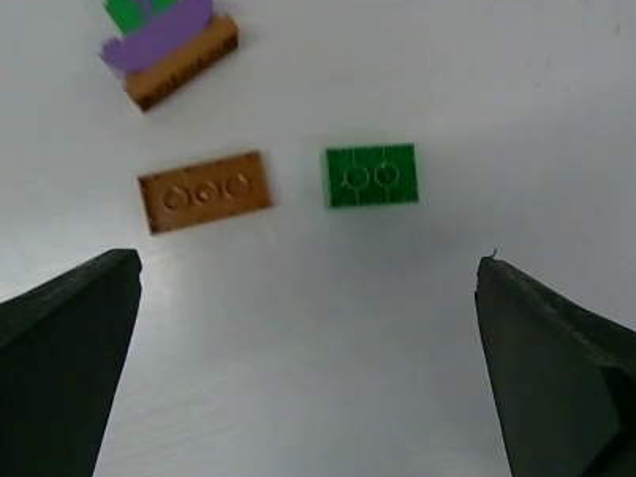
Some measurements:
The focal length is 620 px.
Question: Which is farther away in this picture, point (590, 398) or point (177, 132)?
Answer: point (177, 132)

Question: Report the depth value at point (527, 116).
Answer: 352 millimetres

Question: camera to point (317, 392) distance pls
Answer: 336 millimetres

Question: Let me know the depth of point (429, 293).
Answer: 344 millimetres

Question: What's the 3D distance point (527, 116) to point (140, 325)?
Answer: 243 millimetres

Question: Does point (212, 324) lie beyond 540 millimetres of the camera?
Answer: no

